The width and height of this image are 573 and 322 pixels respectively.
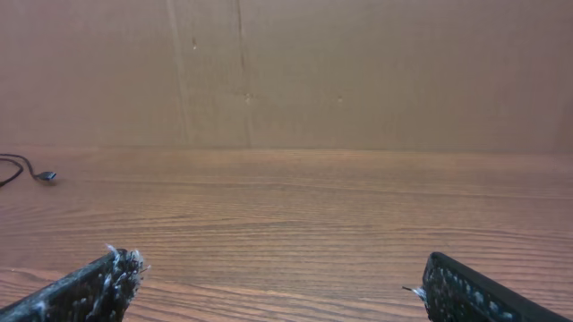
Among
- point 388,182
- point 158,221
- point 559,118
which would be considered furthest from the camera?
point 559,118

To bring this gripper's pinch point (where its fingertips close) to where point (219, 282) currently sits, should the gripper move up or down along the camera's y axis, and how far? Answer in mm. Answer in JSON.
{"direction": "down", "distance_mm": 100}

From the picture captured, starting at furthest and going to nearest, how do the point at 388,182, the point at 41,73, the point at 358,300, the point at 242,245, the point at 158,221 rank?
the point at 41,73 → the point at 388,182 → the point at 158,221 → the point at 242,245 → the point at 358,300

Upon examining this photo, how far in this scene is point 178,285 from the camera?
0.316m

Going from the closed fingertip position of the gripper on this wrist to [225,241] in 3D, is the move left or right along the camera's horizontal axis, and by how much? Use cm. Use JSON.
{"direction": "left", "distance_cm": 7.7}

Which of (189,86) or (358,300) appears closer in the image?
(358,300)

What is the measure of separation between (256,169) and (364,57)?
296 mm

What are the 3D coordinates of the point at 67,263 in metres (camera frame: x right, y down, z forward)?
(-0.267, 0.128, 0.355)

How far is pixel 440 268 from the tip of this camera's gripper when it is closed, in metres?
0.048

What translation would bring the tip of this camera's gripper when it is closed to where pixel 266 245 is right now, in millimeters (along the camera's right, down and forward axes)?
(-22, 74, 274)

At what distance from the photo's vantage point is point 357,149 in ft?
2.042

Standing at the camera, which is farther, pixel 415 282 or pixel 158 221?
pixel 158 221

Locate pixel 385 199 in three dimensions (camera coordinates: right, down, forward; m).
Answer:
(0.158, 0.061, 0.451)

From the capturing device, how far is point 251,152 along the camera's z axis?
633 millimetres

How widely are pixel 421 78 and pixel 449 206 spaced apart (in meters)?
0.257

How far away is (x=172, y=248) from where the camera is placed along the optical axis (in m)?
0.371

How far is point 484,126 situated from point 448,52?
16.8 cm

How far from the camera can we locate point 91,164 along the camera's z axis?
0.617 metres

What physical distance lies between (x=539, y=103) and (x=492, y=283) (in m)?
0.648

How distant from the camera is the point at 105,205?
1.537 ft

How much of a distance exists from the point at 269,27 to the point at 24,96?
61.6 cm

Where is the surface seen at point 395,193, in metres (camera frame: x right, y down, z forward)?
(0.178, 0.054, 0.463)

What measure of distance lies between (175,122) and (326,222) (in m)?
0.433

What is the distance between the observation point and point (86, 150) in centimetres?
68.9

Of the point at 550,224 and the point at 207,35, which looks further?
the point at 207,35

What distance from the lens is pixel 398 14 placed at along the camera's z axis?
511mm

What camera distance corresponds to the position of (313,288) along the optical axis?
0.306 m
